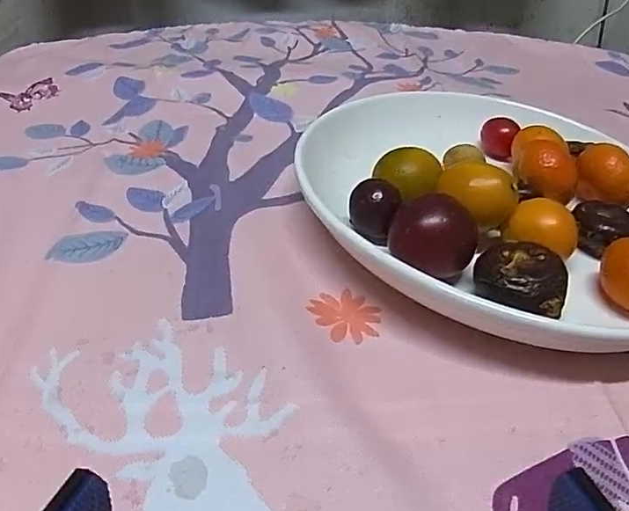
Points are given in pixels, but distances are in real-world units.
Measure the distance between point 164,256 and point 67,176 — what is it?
11.9cm

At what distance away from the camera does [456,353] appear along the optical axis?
8.51 inches

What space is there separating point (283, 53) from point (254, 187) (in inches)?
10.86

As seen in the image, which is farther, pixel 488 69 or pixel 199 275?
pixel 488 69

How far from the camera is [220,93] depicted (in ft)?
1.417

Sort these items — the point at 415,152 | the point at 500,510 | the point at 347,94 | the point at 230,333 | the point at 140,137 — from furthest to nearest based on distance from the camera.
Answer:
the point at 347,94 > the point at 140,137 > the point at 415,152 > the point at 230,333 > the point at 500,510

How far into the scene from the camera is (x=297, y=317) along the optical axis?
0.750 feet

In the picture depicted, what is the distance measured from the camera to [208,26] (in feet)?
2.045

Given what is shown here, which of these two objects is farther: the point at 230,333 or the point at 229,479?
the point at 230,333

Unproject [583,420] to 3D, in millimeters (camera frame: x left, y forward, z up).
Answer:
(-106, 187, -63)

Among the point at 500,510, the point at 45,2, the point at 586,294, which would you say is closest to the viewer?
the point at 500,510

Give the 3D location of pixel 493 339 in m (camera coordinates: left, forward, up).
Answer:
(-0.077, 0.221, -0.035)

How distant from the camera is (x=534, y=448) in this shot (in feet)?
0.587

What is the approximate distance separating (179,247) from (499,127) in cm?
22.6

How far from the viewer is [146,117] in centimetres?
39.4

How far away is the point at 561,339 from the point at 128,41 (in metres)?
0.574

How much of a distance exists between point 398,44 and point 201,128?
30.0 centimetres

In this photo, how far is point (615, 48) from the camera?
1077 mm

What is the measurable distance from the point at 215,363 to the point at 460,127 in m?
0.262

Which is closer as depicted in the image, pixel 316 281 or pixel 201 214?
pixel 316 281

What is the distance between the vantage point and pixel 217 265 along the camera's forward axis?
0.255 meters

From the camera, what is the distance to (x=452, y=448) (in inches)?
7.04

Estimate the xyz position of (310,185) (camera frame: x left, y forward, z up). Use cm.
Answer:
(0.2, 26.1, 3.4)
